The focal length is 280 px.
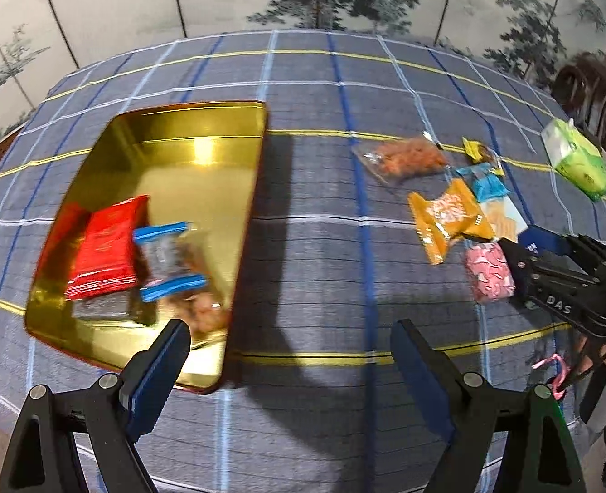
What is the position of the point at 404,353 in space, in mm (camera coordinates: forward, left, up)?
(94, -38, -40)

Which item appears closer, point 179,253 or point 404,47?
point 179,253

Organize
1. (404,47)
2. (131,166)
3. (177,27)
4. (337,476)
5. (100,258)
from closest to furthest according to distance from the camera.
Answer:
(337,476)
(100,258)
(131,166)
(404,47)
(177,27)

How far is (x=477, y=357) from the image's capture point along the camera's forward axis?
0.182 meters

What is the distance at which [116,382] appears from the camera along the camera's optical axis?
0.210 ft

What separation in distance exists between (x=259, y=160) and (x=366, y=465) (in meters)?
0.232

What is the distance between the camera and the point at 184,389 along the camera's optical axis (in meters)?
0.126

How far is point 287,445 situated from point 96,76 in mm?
681

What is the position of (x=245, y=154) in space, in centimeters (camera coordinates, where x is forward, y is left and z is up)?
(26.3, 5.7, 9.2)

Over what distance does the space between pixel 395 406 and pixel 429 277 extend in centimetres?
10.5

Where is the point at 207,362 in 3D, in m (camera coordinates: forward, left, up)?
(0.176, 0.066, -0.082)

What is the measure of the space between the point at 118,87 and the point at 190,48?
0.156 metres

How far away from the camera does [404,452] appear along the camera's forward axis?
0.148 meters

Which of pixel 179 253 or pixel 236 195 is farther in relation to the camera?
pixel 236 195

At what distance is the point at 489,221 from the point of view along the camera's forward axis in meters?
0.223

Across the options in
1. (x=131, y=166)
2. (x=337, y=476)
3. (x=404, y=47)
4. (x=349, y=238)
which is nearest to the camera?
(x=337, y=476)

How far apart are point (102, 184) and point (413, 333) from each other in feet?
0.983

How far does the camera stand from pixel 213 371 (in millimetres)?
174

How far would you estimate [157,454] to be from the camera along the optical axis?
14.1 cm

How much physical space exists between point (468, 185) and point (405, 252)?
120mm

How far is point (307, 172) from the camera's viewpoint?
0.255m

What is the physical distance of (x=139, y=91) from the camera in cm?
33.1

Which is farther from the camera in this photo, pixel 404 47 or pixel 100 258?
pixel 404 47
